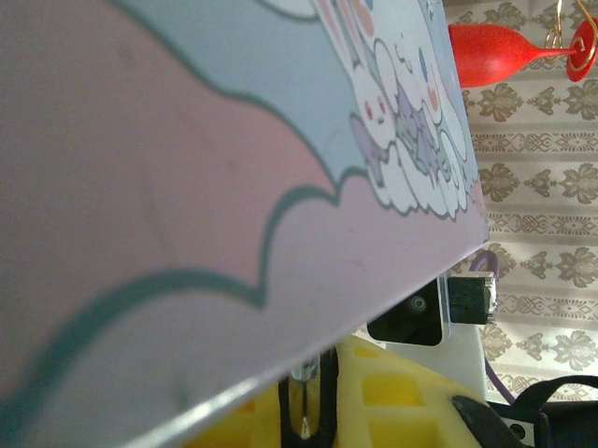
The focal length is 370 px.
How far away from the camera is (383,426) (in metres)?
0.06

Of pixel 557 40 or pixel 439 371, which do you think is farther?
pixel 557 40

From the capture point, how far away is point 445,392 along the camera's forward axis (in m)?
0.06

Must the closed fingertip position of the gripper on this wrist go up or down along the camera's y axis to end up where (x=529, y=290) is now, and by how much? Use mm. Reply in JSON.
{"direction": "down", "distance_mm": 80}

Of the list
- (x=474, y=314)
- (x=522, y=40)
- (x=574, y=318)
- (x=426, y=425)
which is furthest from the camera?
(x=574, y=318)

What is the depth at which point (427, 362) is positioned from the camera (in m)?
0.18

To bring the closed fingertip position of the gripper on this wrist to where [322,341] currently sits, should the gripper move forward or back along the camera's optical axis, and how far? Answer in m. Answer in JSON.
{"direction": "back", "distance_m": 0.032}

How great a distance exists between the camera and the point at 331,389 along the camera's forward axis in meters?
0.07

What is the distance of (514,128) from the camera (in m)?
0.63

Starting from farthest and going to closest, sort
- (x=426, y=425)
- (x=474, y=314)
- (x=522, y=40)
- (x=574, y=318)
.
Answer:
(x=574, y=318) > (x=522, y=40) > (x=474, y=314) > (x=426, y=425)

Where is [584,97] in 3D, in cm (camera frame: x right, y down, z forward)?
(47.3, -21.3, 60.4)

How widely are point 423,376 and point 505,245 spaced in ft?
2.14

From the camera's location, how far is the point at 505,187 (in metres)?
0.63

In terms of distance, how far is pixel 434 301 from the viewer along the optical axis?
0.583 ft

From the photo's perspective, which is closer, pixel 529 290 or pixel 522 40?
pixel 522 40

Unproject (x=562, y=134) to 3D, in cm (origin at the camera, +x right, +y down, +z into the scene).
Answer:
(44.3, -15.3, 61.1)

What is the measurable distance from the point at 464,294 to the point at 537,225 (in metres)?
0.55

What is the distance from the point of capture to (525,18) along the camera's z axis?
2.050ft

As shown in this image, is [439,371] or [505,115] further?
[505,115]

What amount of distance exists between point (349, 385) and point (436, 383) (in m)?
0.02

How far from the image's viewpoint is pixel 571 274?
23.98 inches

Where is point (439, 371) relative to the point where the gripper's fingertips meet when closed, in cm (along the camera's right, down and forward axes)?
(6.8, 4.0, 8.9)

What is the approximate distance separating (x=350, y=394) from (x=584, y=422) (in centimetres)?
20.7

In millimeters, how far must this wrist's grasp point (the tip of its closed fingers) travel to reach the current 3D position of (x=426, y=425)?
41

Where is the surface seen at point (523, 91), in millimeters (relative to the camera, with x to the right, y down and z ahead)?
(384, -230, 625)

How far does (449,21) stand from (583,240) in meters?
0.45

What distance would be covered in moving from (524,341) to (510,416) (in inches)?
21.97
